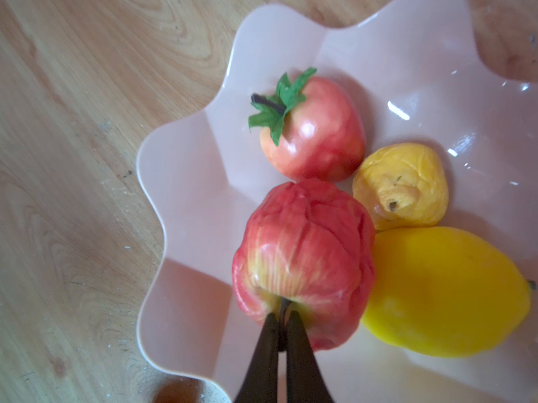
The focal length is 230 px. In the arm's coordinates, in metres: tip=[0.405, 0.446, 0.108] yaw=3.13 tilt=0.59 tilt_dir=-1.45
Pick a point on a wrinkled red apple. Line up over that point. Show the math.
Wrinkled red apple: pixel (302, 261)
Spot straight below the gripper: (284, 325)
Offset right in the picture ≈ 0.008 m
Offset up in the picture ≈ 0.027 m
Picture right, in the arm's axes = (cos(yaw), sin(yaw)) = (cos(3.13), sin(3.13)) = (-1.000, 0.012)
Picture up, in the arm's axes = (-sin(yaw), cos(yaw)) = (-0.012, -1.000)
Move = offset right * picture right + offset up * picture up = 0.008 * (-1.000, 0.012) + 0.027 * (-0.012, -1.000) = (-0.008, -0.027) m
Goal = tip + move = (0.405, 0.446) + (-0.008, -0.027) = (0.397, 0.419) m
Length of the move = sqrt((-0.008)^2 + (-0.027)^2) = 0.028 m
Lined up already (within 0.02 m)? 0.028 >= 0.02, so no
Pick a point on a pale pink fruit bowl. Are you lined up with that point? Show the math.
Pale pink fruit bowl: pixel (183, 182)
Spot straight below the gripper: (284, 325)
Offset right in the picture ≈ -0.068 m
Offset up in the picture ≈ 0.064 m
Picture right, in the arm's axes = (cos(yaw), sin(yaw)) = (cos(3.13), sin(3.13)) = (-1.000, 0.012)
Picture up, in the arm's axes = (-sin(yaw), cos(yaw)) = (-0.012, -1.000)
Move = offset right * picture right + offset up * picture up = -0.068 * (-1.000, 0.012) + 0.064 * (-0.012, -1.000) = (0.067, -0.065) m
Goal = tip + move = (0.405, 0.446) + (0.067, -0.065) = (0.472, 0.381) m
Length of the move = sqrt(0.067^2 + (-0.065)^2) = 0.093 m
Lined up (within 0.02 m)? 0.093 >= 0.02, so no
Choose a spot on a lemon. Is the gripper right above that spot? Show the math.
Lemon: pixel (445, 293)
Spot straight below the gripper: (284, 325)
Offset right in the picture ≈ 0.077 m
Offset up in the picture ≈ 0.009 m
Picture right, in the arm's axes = (cos(yaw), sin(yaw)) = (cos(3.13), sin(3.13)) = (-1.000, 0.012)
Picture up, in the arm's axes = (-sin(yaw), cos(yaw)) = (-0.012, -1.000)
Move = offset right * picture right + offset up * picture up = 0.077 * (-1.000, 0.012) + 0.009 * (-0.012, -1.000) = (-0.077, -0.008) m
Goal = tip + move = (0.405, 0.446) + (-0.077, -0.008) = (0.328, 0.438) m
Length of the move = sqrt((-0.077)^2 + (-0.008)^2) = 0.077 m
Lined up (within 0.02 m)? 0.077 >= 0.02, so no
